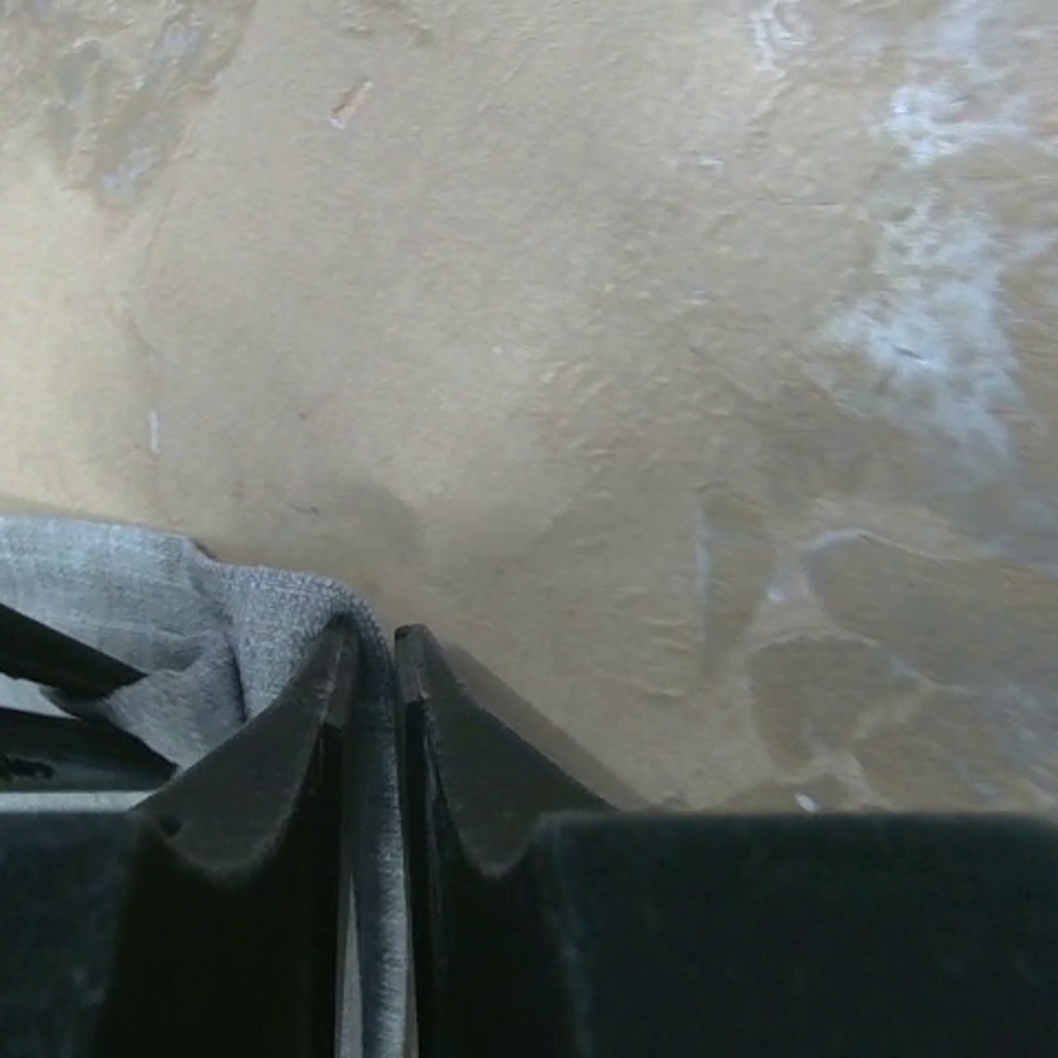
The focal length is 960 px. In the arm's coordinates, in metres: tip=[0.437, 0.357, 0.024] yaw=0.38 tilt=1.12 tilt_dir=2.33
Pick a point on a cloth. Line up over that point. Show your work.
Cloth: at (208, 622)
Going straight down, the gripper lands at: (404, 642)
Offset right in the image ~ -0.036 m
Offset up in the image ~ 0.004 m
Image right, in the arm's axes = (cos(yaw), sin(yaw)) = (cos(0.38), sin(0.38)) = (0.929, 0.371)
Image up, in the arm's axes = (-sin(yaw), cos(yaw)) = (-0.371, 0.929)
Move = offset right * image right + offset up * image up = -0.036 * (0.929, 0.371) + 0.004 * (-0.371, 0.929) = (-0.035, -0.010) m
Goal = tip + move = (0.437, 0.357) + (-0.035, -0.010) = (0.402, 0.347) m
Length of the move = sqrt((-0.035)**2 + (-0.010)**2) = 0.036 m
Lined up already (within 0.02 m)? 0.036 >= 0.02, so no
